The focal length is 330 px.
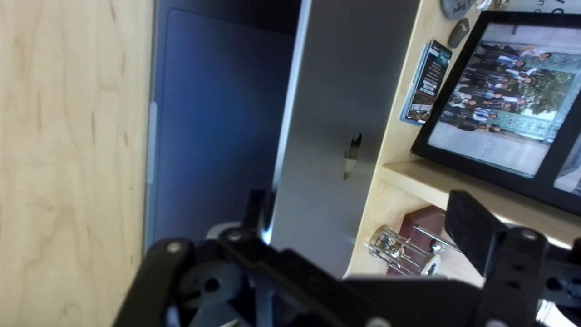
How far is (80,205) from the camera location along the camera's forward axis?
7.94 inches

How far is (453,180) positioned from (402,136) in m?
0.073

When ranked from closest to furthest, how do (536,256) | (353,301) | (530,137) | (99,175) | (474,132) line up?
(353,301) < (536,256) < (99,175) < (530,137) < (474,132)

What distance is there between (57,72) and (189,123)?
7.6 centimetres

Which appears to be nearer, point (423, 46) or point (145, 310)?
point (145, 310)

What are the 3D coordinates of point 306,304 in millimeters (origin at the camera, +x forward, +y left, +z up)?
(79, -3, -33)

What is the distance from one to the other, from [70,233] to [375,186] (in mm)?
299

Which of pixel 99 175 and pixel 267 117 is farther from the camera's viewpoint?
pixel 267 117

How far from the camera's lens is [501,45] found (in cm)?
37.7

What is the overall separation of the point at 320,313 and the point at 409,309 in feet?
0.086

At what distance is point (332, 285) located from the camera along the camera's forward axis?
0.085m

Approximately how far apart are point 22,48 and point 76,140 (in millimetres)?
52

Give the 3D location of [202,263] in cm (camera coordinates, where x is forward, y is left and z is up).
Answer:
(11.1, 3.0, -3.3)

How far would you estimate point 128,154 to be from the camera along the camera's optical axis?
0.209 metres

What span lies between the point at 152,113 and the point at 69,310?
142 mm

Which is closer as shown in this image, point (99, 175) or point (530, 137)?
point (99, 175)

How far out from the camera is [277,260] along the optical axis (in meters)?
0.095

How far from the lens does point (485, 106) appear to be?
37.0cm

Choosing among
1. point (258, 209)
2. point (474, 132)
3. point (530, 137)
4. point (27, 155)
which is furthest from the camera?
point (474, 132)

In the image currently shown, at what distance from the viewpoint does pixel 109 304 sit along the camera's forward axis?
238 millimetres

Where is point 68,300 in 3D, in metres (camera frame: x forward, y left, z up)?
(0.217, 0.146, -0.089)

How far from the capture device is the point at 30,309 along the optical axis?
0.204 metres

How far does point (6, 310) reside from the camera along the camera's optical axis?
0.642 ft
